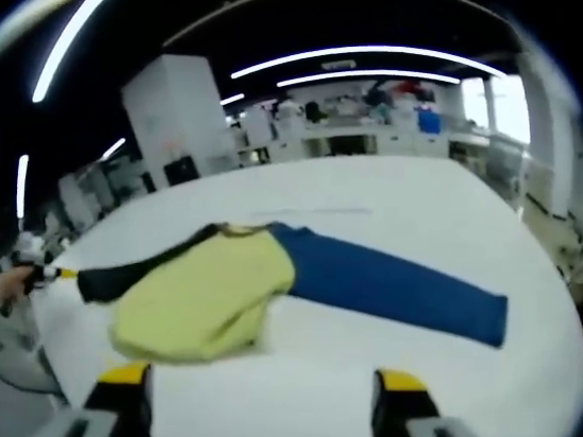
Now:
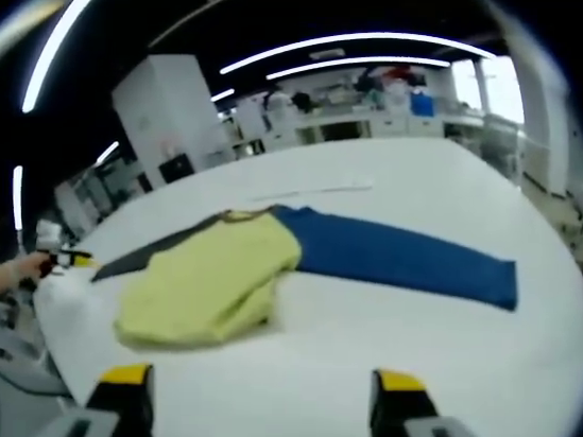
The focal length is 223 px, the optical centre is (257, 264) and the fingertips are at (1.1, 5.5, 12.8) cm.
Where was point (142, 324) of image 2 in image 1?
[137, 333]
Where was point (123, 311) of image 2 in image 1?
[119, 318]
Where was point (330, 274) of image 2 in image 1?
[321, 301]
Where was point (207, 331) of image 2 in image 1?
[198, 348]
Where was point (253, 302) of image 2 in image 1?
[243, 323]
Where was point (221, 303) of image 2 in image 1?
[213, 321]
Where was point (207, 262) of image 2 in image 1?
[203, 277]
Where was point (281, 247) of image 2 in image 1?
[276, 269]
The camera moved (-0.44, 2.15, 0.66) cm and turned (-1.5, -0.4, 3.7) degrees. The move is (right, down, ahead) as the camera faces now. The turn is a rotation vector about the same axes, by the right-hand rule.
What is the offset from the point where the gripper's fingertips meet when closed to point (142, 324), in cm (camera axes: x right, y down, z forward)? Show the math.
Match in image 1: (137, 333)
Lens distortion: too large to triangulate
Depth by eye ≈ 26.8 cm
Right of the camera ≈ -15.7 cm
Down from the camera ≈ 8.1 cm
Offset = (right, down, depth) - fingertips = (-15.7, 8.1, 26.8) - (1.1, 5.5, 12.8) = (-16.8, 2.6, 14.0) cm
If I closed now, would that point be between the fingertips? no
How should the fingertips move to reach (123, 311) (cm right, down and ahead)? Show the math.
Match in image 1: (119, 318)
Lens distortion: too large to triangulate
Depth by eye ≈ 28.4 cm
Right of the camera ≈ -20.0 cm
Down from the camera ≈ 7.0 cm
Offset = (right, down, depth) - fingertips = (-20.0, 7.0, 28.4) - (1.1, 5.5, 12.8) = (-21.1, 1.5, 15.6) cm
If I closed now, would that point be between the fingertips? no
